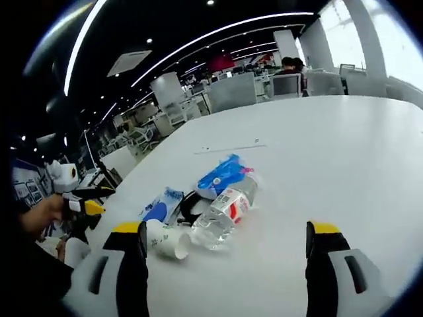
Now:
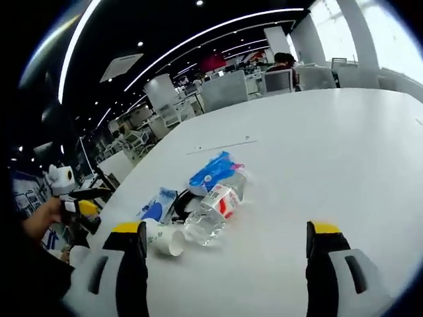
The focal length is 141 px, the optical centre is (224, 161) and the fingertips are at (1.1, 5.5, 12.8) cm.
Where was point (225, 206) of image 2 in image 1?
[236, 211]
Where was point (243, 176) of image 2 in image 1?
[253, 180]
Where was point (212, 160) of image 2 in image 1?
[222, 163]
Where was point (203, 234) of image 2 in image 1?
[212, 238]
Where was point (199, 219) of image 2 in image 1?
[209, 223]
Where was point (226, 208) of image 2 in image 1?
[236, 213]
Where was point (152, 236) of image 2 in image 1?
[156, 238]
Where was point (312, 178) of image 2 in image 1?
[321, 184]
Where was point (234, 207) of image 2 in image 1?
[244, 212]
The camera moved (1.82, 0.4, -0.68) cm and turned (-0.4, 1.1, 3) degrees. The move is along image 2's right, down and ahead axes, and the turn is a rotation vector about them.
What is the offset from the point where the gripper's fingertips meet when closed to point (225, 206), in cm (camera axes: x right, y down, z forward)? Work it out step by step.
Same point in image 1: (236, 211)
Lens distortion: small
Corrected for the turn = (236, 211) rotated by (0.4, -1.1, -3) degrees = (236, 209)
Disparity in x = 236 - 225 = 11 px
Pixels from centre = 236 - 224 = 12 px
Depth = (focal length * move right - pixels from centre * move ahead) / disparity = (141 * 1.82 - 12 * (-0.68)) / 11 = (256.62 - (-8.16)) / 11 = 264.78 / 11 = 24.1 cm
Right of the camera: about 0.3 cm
Down from the camera: about 8.0 cm
From the fingertips = (right, down, depth) - fingertips = (0.3, 8.0, 24.1) - (1.1, 5.5, 12.8) = (-0.8, 2.5, 11.3) cm
Between the fingers? no
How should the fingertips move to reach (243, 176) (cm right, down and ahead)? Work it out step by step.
Same point in image 1: (253, 180)
Lens distortion: small
Corrected for the turn = (253, 180) rotated by (0.4, -1.1, -3) degrees = (251, 177)
Disparity in x = 251 - 243 = 8 px, too small to triangulate
Depth by eye: about 30.5 cm
Right of the camera = (x - centre x) * depth / focal length = (243 - 224) * 30.5 / 141 = 4.1 cm
Down from the camera = (y - centre y) * depth / focal length = (176 - 161) * 30.5 / 141 = 3.2 cm
From the fingertips = (right, down, depth) - fingertips = (4.1, 3.2, 30.5) - (1.1, 5.5, 12.8) = (3.0, -2.3, 17.7) cm
Between the fingers? no
